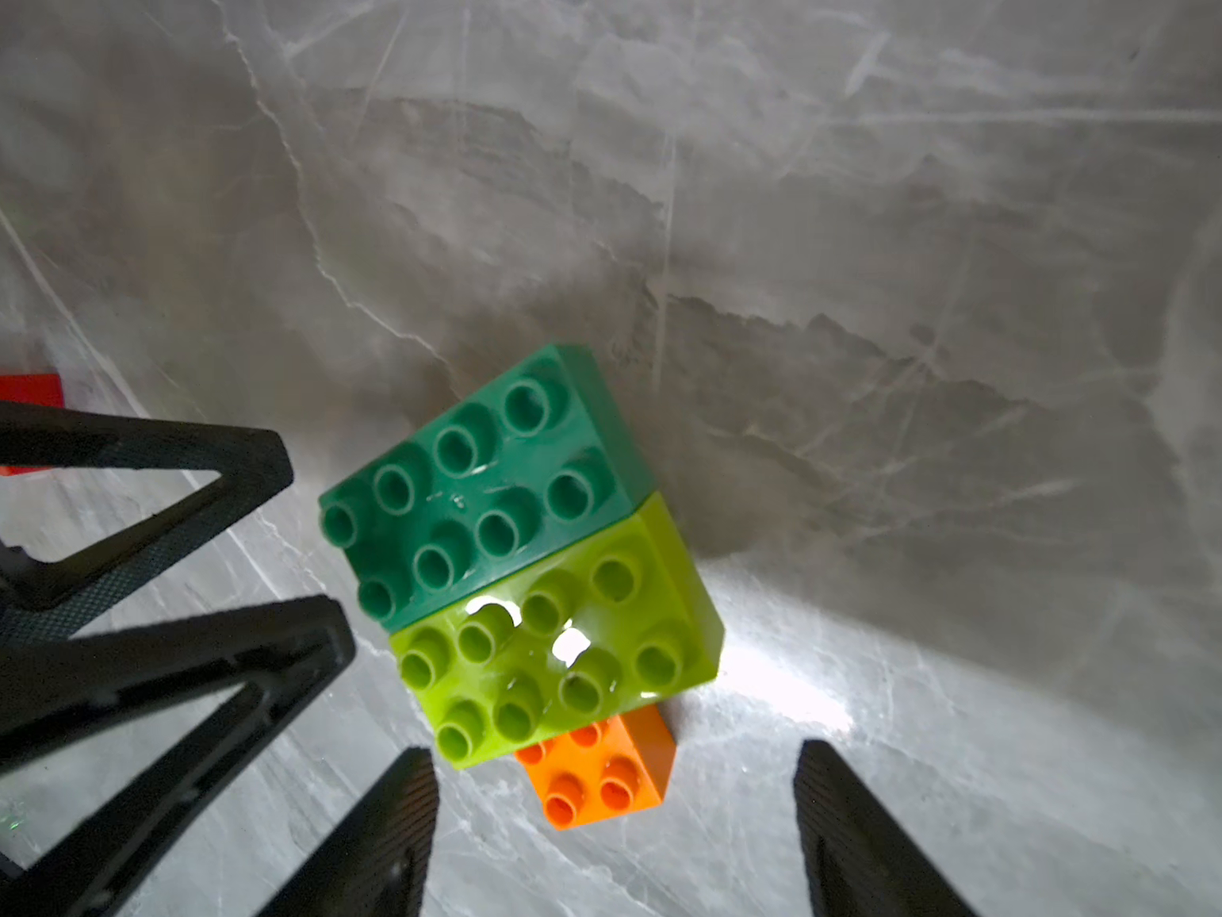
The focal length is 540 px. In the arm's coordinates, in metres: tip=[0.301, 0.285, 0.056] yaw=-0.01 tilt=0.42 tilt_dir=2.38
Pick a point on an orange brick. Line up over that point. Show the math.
Orange brick: at (602, 768)
Going straight down, the gripper lands at: (660, 648)
Error right in the image ≈ -0.010 m
Error up in the image ≈ -0.020 m
Image right, in the arm's axes = (cos(yaw), sin(yaw)) = (cos(-0.01), sin(-0.01)) = (1.000, -0.010)
Image up, in the arm's axes = (-sin(yaw), cos(yaw)) = (0.010, 1.000)
Move = error right × image right + error up × image up = -0.010 × (1.000, -0.010) + (-0.020) × (0.010, 1.000) = (-0.010, -0.020) m
New position = tip + move = (0.301, 0.285) + (-0.010, -0.020) = (0.291, 0.265) m
Distance to move = √((-0.010)² + (-0.020)²) = 0.022 m
Lined up already (within 0.02 m)? 0.022 ≥ 0.02, so no
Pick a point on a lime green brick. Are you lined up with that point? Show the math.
Lime green brick: at (586, 636)
Going straight down, the gripper lands at: (660, 648)
Error right in the image ≈ -0.006 m
Error up in the image ≈ 0.021 m
Image right, in the arm's axes = (cos(yaw), sin(yaw)) = (cos(-0.01), sin(-0.01)) = (1.000, -0.010)
Image up, in the arm's axes = (-sin(yaw), cos(yaw)) = (0.010, 1.000)
Move = error right × image right + error up × image up = -0.006 × (1.000, -0.010) + 0.021 × (0.010, 1.000) = (-0.006, 0.021) m
New position = tip + move = (0.301, 0.285) + (-0.006, 0.021) = (0.295, 0.306) m
Distance to move = √((-0.006)² + 0.021²) = 0.022 m
Lined up (within 0.02 m)? 0.022 ≥ 0.02, so no
